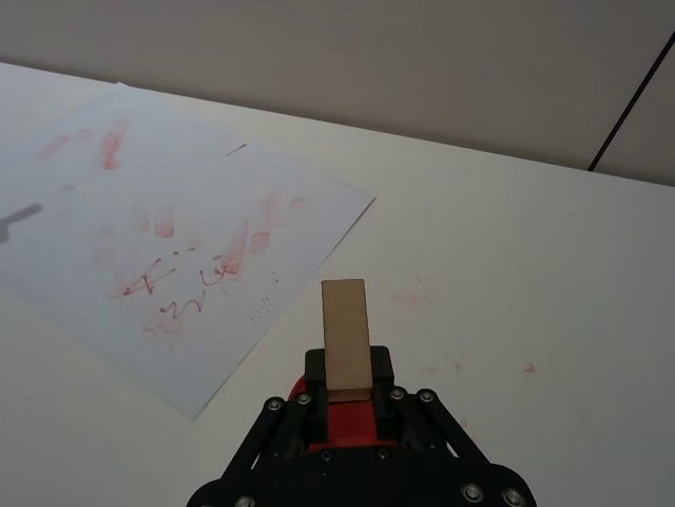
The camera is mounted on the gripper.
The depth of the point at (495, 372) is 0.256 m.
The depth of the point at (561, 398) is 0.246 m.
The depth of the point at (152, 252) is 0.306 m.
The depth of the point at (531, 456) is 0.225 m.
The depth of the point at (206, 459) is 0.222 m.
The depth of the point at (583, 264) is 0.309 m.
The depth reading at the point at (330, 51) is 0.368 m.
